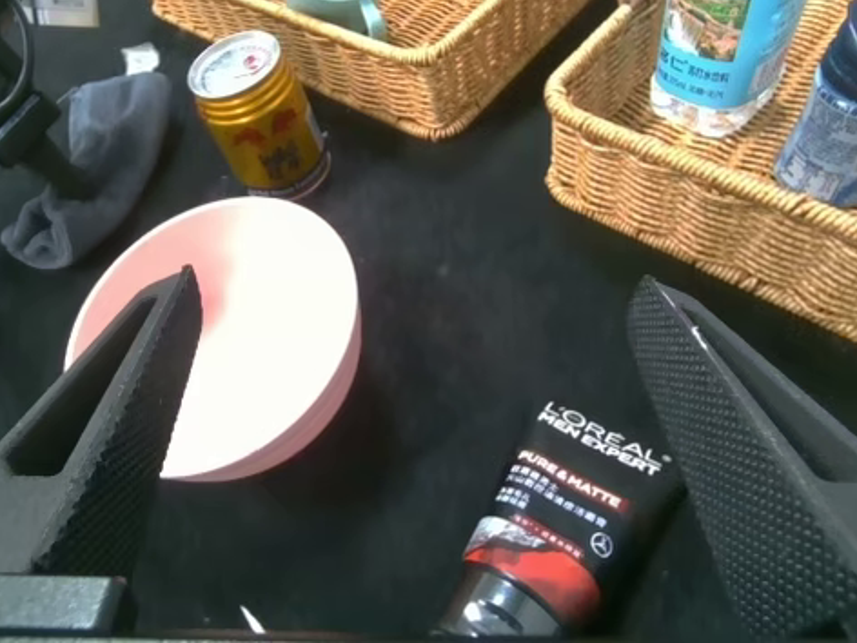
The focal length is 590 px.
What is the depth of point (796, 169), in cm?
29.4
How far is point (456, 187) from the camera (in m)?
0.381
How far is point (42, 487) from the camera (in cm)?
7.6
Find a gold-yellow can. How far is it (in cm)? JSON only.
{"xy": [255, 109], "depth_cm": 34.8}
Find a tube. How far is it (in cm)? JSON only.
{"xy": [589, 494], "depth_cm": 24.4}
